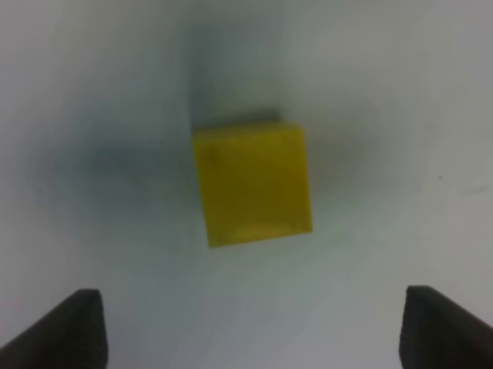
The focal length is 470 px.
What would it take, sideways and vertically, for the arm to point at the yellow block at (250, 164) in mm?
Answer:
Needs 3 millimeters left and 24 millimeters up to point at the yellow block at (250, 164).
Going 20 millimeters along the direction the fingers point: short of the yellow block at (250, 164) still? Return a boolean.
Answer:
True
